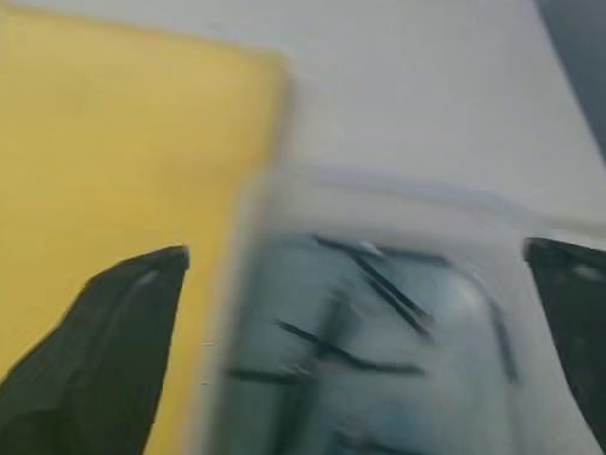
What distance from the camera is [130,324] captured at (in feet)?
0.25

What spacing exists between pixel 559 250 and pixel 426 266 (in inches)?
6.80

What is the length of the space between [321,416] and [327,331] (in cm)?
3.8

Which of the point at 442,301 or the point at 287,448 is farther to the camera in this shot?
the point at 442,301

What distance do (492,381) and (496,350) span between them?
16 mm

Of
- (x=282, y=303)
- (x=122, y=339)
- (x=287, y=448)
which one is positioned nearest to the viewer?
(x=122, y=339)

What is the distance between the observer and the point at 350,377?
0.708 feet

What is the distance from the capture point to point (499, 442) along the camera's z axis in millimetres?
209

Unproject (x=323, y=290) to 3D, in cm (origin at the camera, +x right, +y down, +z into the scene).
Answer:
(1.0, 3.1, 23.8)

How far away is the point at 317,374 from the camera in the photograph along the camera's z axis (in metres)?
0.21

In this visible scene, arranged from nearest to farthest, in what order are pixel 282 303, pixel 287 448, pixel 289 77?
pixel 287 448, pixel 282 303, pixel 289 77

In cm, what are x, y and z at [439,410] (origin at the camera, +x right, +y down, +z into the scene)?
(6.0, 8.1, 21.4)

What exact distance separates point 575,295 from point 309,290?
0.531ft

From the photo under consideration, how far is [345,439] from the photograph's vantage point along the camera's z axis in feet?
0.66

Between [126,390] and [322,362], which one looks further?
[322,362]

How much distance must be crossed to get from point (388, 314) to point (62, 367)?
19.0cm

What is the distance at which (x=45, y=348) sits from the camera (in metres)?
0.07

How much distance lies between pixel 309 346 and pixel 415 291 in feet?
0.21

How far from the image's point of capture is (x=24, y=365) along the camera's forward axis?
0.06 m

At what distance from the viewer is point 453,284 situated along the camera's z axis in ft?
0.83

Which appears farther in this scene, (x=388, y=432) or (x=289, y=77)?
(x=289, y=77)

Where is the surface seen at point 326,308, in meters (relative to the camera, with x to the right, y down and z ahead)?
(0.011, 0.039, 0.233)

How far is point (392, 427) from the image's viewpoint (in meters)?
0.21
